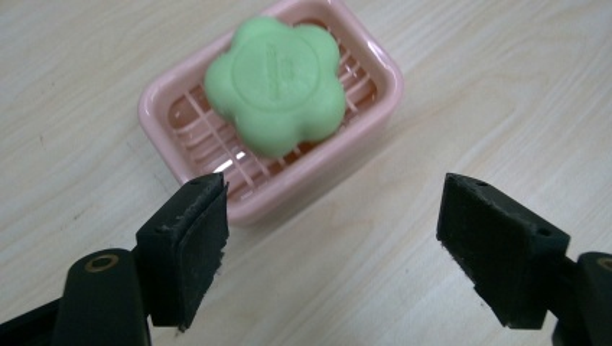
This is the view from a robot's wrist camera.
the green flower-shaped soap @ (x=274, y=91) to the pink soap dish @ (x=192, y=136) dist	2.3 inches
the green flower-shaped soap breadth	2.5 inches
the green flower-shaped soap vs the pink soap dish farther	the pink soap dish
